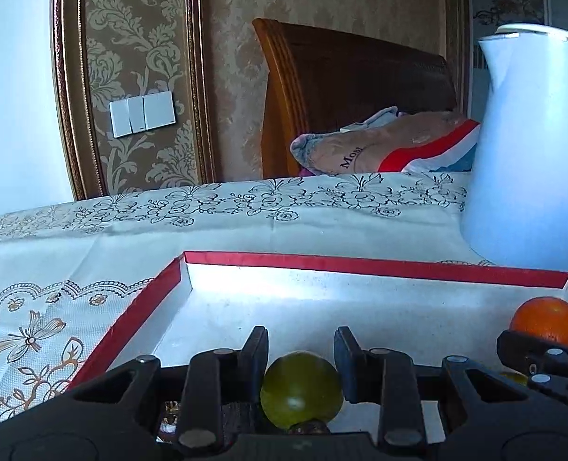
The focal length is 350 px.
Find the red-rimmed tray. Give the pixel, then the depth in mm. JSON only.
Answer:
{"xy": [375, 265], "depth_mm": 243}

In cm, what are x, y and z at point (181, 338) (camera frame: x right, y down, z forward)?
(-7.1, 7.3, 22.6)

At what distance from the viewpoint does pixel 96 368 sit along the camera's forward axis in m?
0.166

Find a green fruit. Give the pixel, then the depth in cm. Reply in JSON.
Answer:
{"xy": [301, 389], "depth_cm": 12.1}

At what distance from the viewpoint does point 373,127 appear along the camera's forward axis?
3.933 ft

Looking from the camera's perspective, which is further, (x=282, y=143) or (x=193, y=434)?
(x=282, y=143)

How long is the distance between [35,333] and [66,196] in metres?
0.612

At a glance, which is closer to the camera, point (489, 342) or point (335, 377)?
point (335, 377)

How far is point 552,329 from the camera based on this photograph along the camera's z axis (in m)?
0.127

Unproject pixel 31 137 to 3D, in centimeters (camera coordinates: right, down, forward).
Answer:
(-58.0, -22.1, 63.2)

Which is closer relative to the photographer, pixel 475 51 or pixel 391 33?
pixel 391 33

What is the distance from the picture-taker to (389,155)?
0.970 metres

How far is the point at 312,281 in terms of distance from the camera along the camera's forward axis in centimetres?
25.2

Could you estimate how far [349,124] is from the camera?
127.9cm

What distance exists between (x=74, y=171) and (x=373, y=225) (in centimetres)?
68.2

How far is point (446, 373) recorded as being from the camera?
8.3 cm

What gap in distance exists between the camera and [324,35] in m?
1.189

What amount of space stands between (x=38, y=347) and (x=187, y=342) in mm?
129

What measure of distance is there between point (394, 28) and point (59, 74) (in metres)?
1.705
